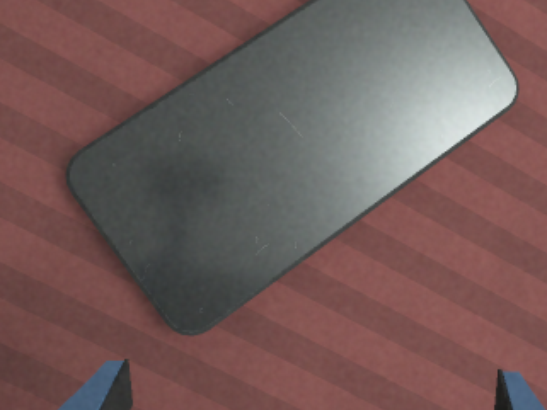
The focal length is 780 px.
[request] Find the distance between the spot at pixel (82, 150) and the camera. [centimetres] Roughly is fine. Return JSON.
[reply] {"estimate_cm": 27}
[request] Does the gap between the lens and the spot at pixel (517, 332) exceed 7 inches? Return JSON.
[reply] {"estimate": true}
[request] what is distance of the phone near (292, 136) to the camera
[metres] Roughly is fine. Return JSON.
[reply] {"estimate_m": 0.28}
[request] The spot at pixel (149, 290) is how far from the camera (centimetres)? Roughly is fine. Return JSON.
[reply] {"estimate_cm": 27}
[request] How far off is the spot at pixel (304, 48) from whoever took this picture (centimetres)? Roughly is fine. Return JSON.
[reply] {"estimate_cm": 28}
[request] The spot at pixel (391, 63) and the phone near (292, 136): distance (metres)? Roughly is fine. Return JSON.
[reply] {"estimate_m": 0.05}
